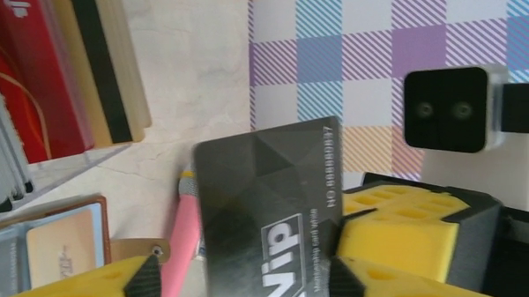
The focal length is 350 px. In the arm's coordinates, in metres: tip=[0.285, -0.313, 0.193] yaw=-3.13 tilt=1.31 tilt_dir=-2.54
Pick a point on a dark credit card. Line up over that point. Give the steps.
Dark credit card: at (273, 222)
Spot straight below the gripper: (230, 273)
Error right in the picture ≈ 0.010 m
Error up in the picture ≈ 0.013 m
Picture right, in the arm's axes = (cos(yaw), sin(yaw)) = (cos(-3.13), sin(-3.13)) = (-1.000, -0.012)
Picture up, in the arm's axes = (-sin(yaw), cos(yaw)) = (0.012, -1.000)
Move = error right × picture right + error up × picture up = 0.010 × (-1.000, -0.012) + 0.013 × (0.012, -1.000) = (-0.010, -0.013) m
Target = tip + move = (0.285, -0.313) + (-0.010, -0.013) = (0.275, -0.326) m
Distance to move = √((-0.010)² + (-0.013)²) = 0.016 m
Lined up already (within 0.02 m)? 0.016 < 0.02, so yes
